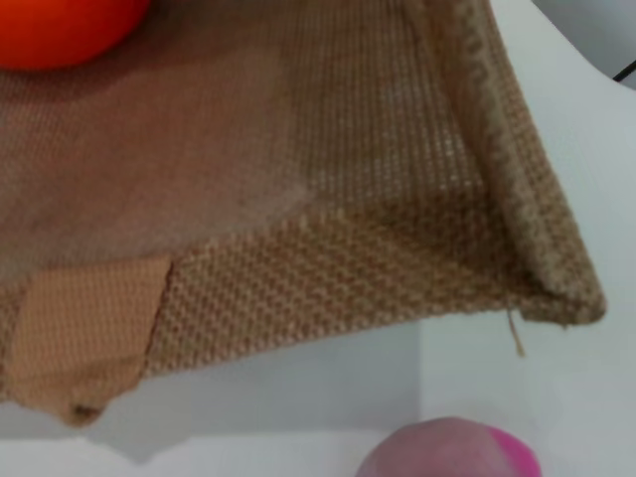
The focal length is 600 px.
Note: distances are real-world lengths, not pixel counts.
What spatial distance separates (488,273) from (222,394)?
13.3 centimetres

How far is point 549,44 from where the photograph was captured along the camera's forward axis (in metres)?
0.290

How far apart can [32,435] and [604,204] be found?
9.55 inches

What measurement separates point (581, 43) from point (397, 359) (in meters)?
0.204

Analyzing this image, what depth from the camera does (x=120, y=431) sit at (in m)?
0.195

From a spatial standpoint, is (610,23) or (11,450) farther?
(610,23)

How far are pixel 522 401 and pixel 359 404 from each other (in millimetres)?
65

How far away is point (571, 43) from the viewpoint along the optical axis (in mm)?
318

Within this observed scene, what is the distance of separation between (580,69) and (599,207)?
0.232 feet

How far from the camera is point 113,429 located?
195 millimetres

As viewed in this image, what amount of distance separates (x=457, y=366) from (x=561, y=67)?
0.509ft

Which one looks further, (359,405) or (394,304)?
(359,405)

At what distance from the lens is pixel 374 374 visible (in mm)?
221

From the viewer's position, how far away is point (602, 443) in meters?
0.236

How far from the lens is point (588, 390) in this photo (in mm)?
241

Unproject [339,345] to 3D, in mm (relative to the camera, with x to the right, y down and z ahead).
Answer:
(5, 39, 221)

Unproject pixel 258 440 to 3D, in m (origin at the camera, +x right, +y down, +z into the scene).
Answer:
(-0.022, 0.068, 0.205)

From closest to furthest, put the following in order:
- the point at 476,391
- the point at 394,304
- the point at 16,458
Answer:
the point at 394,304 → the point at 16,458 → the point at 476,391

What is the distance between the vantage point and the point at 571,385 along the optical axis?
0.240 metres

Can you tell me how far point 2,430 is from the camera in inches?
7.35

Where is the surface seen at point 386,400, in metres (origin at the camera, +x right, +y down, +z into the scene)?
(0.022, 0.059, 0.220)

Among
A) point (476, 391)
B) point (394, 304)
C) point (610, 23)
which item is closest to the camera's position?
point (394, 304)
